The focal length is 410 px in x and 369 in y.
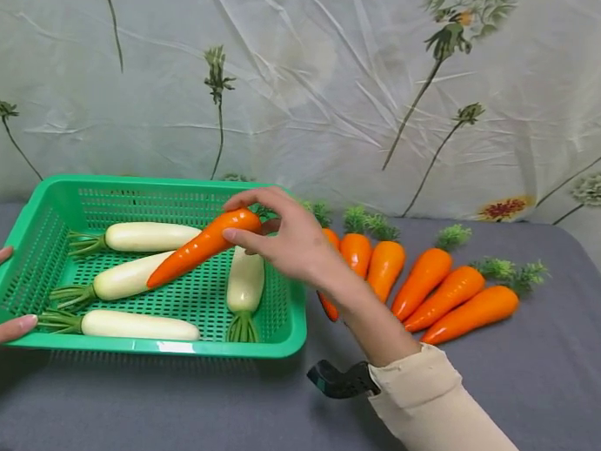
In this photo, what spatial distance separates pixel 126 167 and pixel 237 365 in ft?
1.261

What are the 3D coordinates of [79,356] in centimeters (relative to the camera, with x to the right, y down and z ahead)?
(-26.8, 17.7, 45.3)

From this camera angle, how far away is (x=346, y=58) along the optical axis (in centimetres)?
52.3

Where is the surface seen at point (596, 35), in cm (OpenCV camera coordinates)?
(29.4, -21.3, 48.4)

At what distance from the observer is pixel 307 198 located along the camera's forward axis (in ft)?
2.202

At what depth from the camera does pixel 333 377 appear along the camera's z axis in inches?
15.64

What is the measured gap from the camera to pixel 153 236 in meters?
0.558

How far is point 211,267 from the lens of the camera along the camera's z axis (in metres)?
0.573

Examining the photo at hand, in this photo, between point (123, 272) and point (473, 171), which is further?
point (473, 171)

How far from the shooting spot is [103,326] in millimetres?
447

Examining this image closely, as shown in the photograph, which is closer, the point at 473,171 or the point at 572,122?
the point at 572,122

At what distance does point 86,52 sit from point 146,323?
37.6 centimetres

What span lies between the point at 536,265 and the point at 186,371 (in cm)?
48.3

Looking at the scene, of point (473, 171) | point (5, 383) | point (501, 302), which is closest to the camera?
point (5, 383)

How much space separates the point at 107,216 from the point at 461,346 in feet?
1.719

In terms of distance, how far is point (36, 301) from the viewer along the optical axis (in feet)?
1.484

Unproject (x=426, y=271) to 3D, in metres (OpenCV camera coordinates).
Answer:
(0.171, 0.071, 0.609)

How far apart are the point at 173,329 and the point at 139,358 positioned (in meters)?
0.064

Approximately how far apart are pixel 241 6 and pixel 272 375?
47.5cm

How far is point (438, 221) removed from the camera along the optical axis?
0.739 meters

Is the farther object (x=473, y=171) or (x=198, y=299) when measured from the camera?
(x=473, y=171)

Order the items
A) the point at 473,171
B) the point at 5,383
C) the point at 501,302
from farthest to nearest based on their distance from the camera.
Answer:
the point at 473,171
the point at 501,302
the point at 5,383

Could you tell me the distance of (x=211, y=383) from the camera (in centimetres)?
47.5
